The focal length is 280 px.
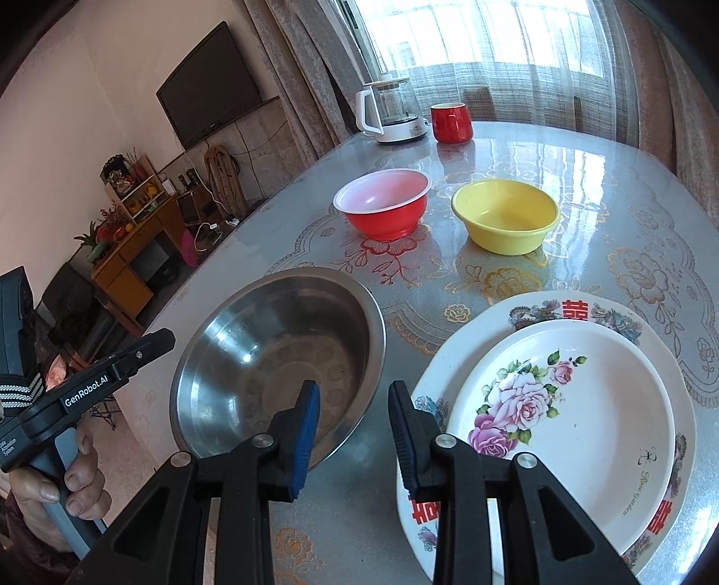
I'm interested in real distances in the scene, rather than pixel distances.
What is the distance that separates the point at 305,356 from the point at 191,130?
2.104 metres

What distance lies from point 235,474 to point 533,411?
158 mm

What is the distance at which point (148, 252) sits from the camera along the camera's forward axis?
2350 millimetres

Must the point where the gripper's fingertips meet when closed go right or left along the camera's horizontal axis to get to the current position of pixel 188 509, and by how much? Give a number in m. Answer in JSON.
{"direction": "left", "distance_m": 0.044}

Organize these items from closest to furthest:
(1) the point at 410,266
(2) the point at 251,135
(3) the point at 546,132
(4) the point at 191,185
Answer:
(1) the point at 410,266, (3) the point at 546,132, (2) the point at 251,135, (4) the point at 191,185

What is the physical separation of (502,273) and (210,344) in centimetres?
27.3

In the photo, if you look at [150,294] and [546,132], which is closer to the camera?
[546,132]

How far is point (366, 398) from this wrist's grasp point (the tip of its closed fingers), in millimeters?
13

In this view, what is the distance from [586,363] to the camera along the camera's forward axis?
0.435 ft

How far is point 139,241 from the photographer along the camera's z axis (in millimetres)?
1953

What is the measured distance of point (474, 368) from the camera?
0.468 ft

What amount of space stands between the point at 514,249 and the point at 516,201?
0.287 ft

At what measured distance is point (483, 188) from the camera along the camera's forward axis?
0.269 meters

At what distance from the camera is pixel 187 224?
6.740 ft

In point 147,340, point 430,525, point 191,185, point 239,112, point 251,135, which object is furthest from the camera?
point 191,185

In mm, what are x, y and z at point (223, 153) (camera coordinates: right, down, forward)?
(-869, -1075, 1471)

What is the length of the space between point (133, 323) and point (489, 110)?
117.69 inches

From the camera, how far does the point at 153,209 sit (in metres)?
2.014

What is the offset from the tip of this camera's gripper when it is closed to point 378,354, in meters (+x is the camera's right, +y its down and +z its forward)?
(0.013, -0.014, 0.024)

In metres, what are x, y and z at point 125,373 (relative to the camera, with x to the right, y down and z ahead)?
(-0.148, 0.038, 0.131)

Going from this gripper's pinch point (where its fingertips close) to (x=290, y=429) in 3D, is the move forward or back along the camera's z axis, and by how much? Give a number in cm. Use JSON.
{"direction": "back", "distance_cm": 4.3}

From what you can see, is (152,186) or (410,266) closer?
(410,266)

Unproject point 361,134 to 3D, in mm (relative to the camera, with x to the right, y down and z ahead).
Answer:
(24, -581, 758)

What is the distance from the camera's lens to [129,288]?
1941mm

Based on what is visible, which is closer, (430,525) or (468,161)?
(430,525)

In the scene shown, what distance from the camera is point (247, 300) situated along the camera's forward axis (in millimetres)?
229

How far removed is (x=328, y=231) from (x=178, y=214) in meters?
2.567
